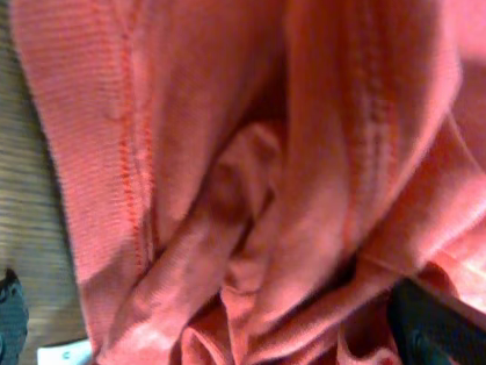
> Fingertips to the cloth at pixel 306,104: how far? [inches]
Approx. 2.1 inches.
